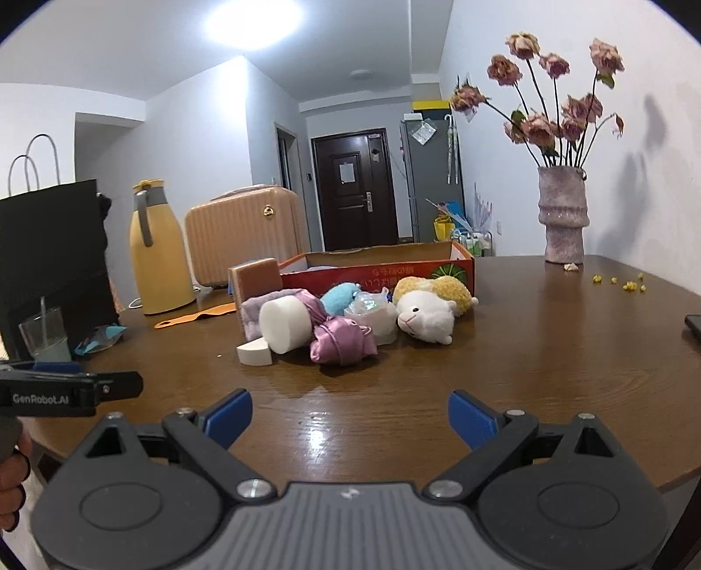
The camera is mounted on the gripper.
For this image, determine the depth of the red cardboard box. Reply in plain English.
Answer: Close to 0.44 m.
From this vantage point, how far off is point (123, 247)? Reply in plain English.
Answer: Roughly 3.05 m.
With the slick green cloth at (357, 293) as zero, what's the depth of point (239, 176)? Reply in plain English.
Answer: The camera can't see the slick green cloth from here.
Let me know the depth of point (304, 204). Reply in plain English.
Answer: About 4.21 m.
